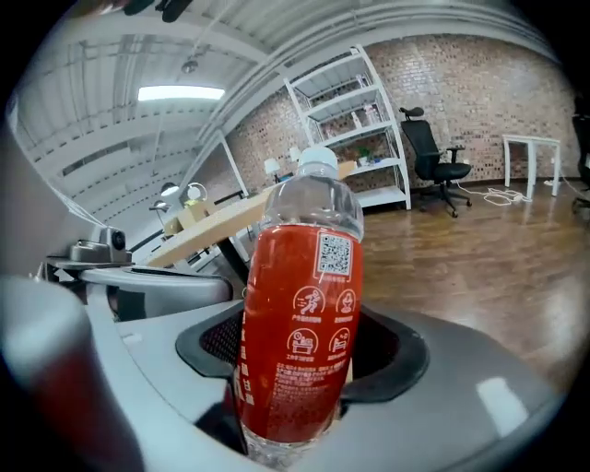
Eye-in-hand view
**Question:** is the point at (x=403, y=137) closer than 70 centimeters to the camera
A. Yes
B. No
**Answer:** B

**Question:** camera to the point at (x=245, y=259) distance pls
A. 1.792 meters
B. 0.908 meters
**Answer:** A

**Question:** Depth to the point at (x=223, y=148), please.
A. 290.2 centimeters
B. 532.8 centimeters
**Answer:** A

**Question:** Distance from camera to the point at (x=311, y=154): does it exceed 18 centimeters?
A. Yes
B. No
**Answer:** B

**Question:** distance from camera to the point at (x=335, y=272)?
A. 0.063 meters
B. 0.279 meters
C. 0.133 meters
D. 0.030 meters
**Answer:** A

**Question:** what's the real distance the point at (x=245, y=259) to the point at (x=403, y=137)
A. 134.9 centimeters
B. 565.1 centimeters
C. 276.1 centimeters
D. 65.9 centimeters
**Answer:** C

